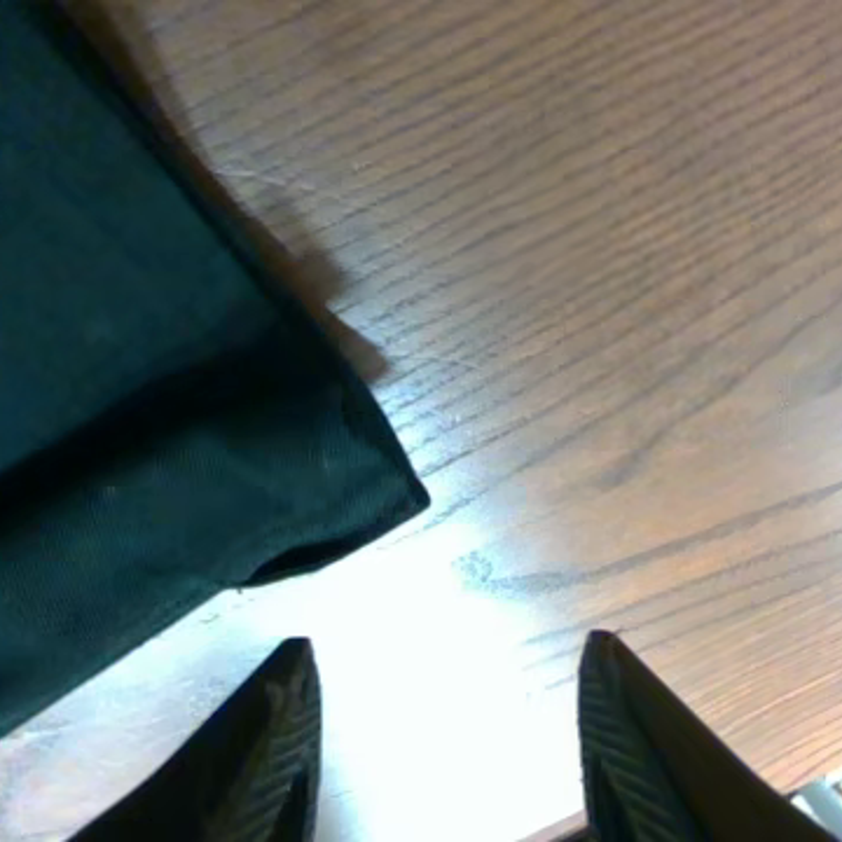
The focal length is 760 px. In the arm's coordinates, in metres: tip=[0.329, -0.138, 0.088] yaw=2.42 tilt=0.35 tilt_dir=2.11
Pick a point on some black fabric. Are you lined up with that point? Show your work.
Black fabric: pixel (43, 431)
Going straight down, the gripper lands at: (307, 362)
Gap right in the image: about -0.059 m
Gap up in the image: about -0.010 m
Image right, in the arm's axes = (cos(yaw), sin(yaw)) = (cos(2.42), sin(2.42)) = (-0.751, 0.661)
Image up, in the arm's axes = (-sin(yaw), cos(yaw)) = (-0.661, -0.751)
Move = gap right * image right + gap up * image up = -0.059 * (-0.751, 0.661) + (-0.010) * (-0.661, -0.751) = (0.051, -0.031) m
Target = tip + move = (0.329, -0.138) + (0.051, -0.031) = (0.380, -0.169) m
Length of the move = sqrt(0.051^2 + (-0.031)^2) = 0.060 m
Lined up (within 0.02 m)? 0.060 >= 0.02, so no
